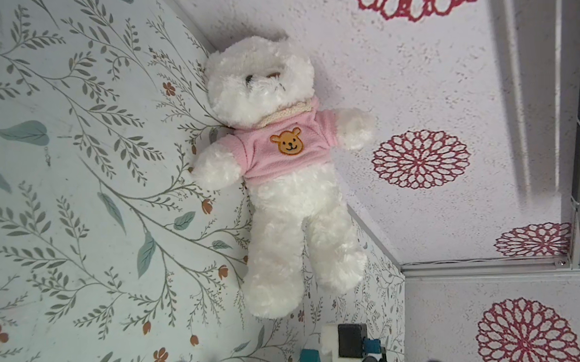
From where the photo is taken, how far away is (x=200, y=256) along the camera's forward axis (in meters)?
0.363

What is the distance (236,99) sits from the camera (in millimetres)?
378

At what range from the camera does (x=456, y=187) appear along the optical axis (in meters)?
0.621

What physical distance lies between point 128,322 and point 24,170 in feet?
0.454

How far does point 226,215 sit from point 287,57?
0.190 meters

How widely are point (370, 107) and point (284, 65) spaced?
0.582 feet

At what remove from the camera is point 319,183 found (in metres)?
0.408

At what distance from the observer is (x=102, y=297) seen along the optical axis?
279 mm

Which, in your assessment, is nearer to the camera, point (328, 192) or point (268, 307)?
point (268, 307)

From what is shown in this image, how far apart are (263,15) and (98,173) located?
0.258 meters

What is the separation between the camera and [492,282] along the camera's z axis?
0.810 m

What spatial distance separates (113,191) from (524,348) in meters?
0.910

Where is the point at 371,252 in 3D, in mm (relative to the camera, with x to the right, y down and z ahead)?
(184, 151, 719)

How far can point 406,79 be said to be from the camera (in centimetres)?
45.0

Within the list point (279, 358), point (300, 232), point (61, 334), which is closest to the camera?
point (61, 334)

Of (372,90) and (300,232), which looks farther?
(372,90)

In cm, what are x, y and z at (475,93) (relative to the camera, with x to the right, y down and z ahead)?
(26.1, -11.5, 44.4)

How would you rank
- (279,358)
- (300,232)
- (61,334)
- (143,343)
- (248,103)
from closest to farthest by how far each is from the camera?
(61,334)
(143,343)
(248,103)
(300,232)
(279,358)

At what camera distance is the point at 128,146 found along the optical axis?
0.321 metres

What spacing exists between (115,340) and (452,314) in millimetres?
834

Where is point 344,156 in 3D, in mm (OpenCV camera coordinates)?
(103, -42, 610)

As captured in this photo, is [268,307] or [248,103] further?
[248,103]

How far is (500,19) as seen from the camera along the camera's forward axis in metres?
0.361
